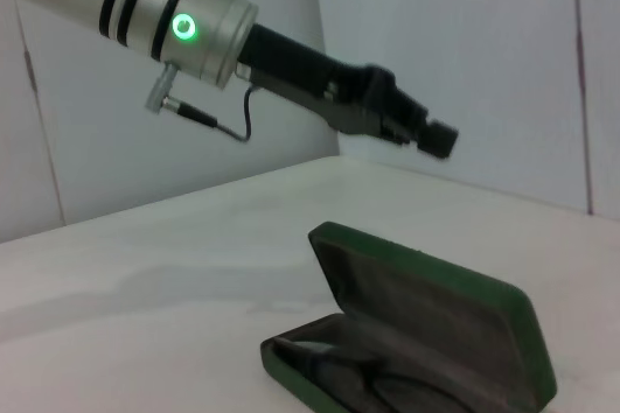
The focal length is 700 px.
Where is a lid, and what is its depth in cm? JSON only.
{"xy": [458, 312], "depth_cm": 34.8}
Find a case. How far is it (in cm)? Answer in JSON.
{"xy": [434, 341], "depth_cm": 38.4}
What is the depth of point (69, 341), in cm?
52.3
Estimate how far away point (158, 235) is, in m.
0.735
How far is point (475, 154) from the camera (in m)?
0.704
